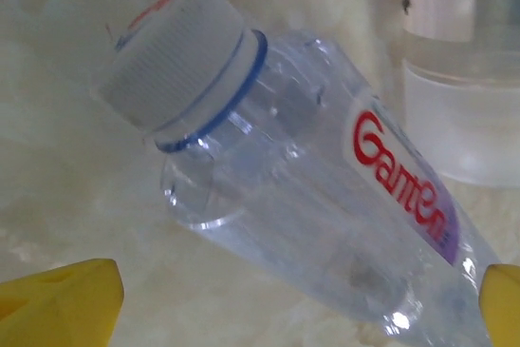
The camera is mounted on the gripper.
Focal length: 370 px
Distance from the fingertips to the plastic bottle at (291, 169): 3.6 centimeters.
